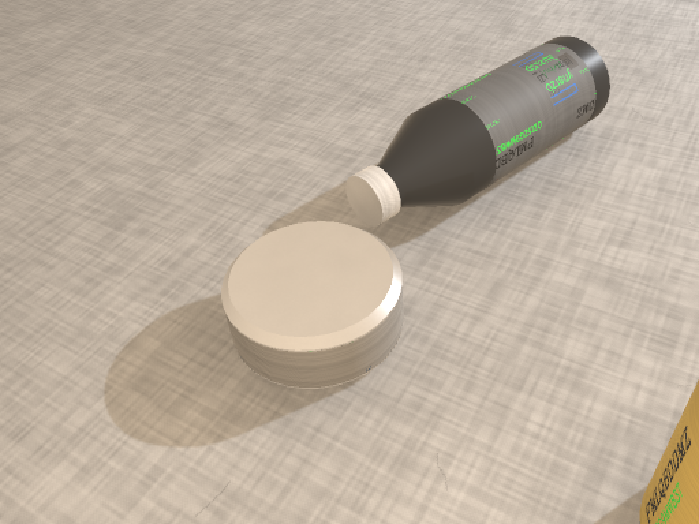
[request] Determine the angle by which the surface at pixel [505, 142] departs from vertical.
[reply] 21 deg.
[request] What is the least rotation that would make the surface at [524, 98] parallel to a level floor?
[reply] 38 deg.
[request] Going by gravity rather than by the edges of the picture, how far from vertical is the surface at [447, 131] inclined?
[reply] 57 deg.
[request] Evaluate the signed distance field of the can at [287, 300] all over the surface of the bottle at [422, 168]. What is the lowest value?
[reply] 0.7 inches.
